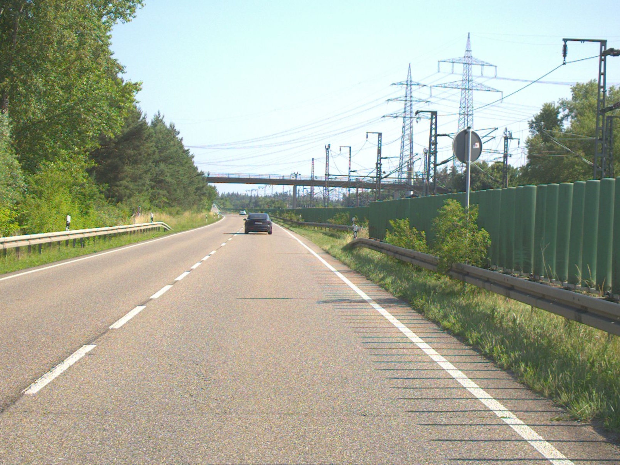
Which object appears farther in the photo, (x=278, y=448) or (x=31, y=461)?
(x=278, y=448)

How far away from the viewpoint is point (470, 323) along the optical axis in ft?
56.1

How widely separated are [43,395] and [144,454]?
9.03ft

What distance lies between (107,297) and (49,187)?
36790 millimetres

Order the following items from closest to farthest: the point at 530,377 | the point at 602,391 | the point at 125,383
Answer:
the point at 602,391, the point at 125,383, the point at 530,377

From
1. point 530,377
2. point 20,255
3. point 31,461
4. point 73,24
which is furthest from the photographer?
point 73,24

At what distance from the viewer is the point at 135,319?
18248 millimetres

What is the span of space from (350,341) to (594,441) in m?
6.83

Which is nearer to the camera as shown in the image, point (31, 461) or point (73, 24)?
point (31, 461)

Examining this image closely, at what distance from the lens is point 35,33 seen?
65489mm

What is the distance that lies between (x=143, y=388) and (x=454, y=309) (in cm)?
864

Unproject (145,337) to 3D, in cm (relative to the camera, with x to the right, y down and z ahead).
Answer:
(-195, 124, 1568)

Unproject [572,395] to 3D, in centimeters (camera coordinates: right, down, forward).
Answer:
(214, 131, 1084)

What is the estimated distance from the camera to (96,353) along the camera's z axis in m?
14.0

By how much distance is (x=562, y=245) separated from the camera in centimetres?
1677

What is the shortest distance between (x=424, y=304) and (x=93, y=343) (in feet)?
25.5

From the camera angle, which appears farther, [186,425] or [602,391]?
[602,391]

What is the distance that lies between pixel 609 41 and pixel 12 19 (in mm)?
29797

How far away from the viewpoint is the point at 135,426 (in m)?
9.34

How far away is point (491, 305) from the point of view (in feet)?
64.3

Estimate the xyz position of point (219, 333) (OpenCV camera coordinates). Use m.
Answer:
(-1.14, 1.25, 16.58)

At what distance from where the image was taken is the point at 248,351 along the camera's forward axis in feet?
47.2

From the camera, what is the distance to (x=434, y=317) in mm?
19300
